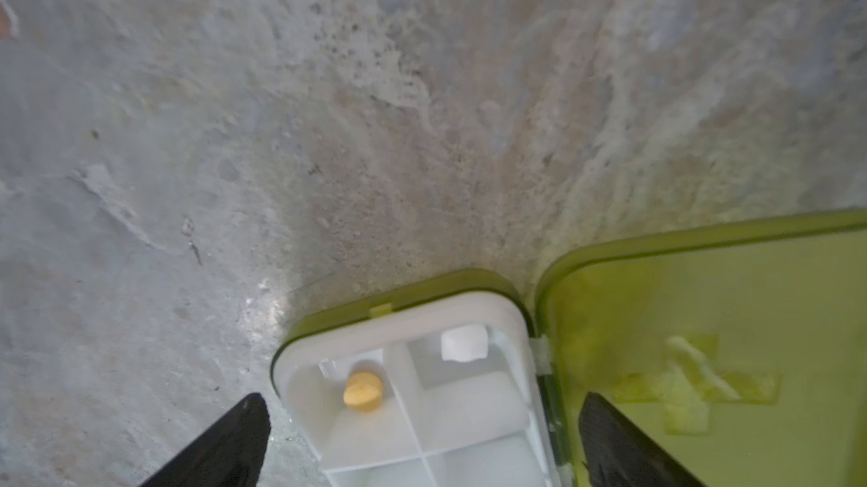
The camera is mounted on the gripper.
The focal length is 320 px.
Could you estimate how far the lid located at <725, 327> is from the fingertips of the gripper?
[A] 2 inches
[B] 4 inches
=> B
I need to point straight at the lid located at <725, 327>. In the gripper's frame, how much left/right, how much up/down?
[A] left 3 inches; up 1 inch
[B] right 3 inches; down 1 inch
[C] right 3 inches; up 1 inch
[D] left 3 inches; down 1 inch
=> C
